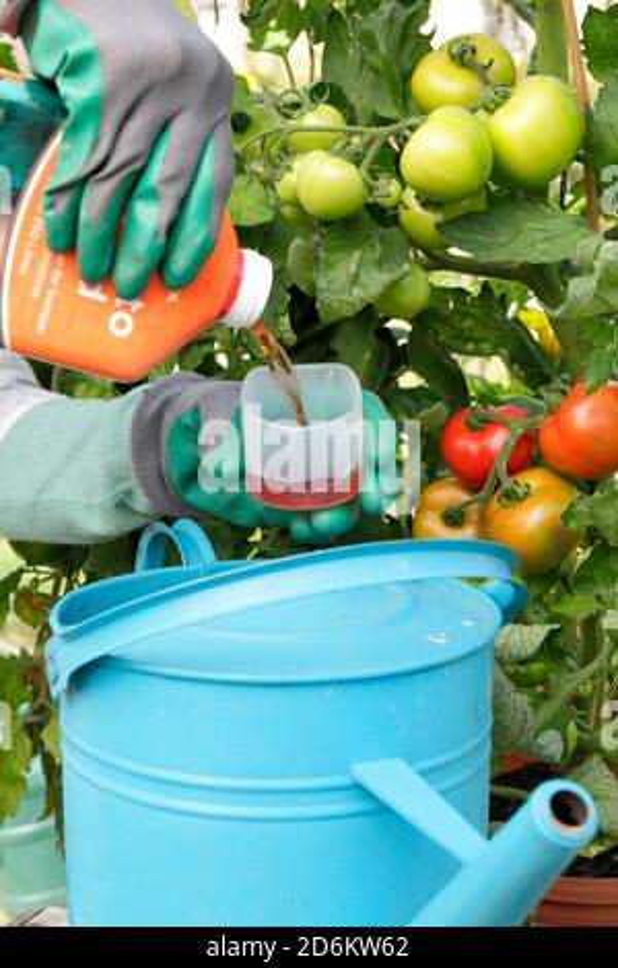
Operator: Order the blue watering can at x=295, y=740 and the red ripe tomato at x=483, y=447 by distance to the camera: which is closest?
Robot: The blue watering can.
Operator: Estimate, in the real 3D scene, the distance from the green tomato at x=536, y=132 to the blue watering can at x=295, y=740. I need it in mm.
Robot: 394 mm.
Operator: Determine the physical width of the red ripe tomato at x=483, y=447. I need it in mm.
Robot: 60 mm.
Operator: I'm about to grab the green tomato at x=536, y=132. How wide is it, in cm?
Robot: 6.7 cm.
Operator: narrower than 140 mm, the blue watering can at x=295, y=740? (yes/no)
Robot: No.
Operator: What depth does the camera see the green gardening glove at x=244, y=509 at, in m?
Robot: 1.363 m.
